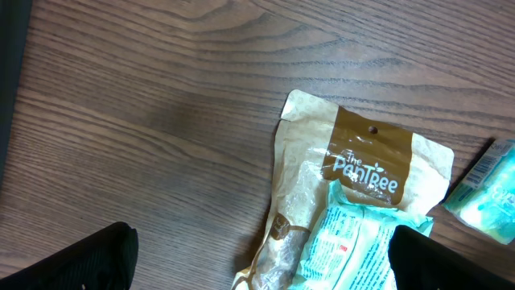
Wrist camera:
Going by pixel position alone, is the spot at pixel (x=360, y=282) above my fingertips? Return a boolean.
false
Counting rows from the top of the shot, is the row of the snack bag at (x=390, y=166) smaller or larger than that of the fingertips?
smaller
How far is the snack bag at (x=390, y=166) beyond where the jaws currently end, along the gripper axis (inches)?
4.3
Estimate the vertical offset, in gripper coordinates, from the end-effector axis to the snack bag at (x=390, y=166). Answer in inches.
1.4 down
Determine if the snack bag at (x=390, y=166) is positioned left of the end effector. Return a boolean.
false
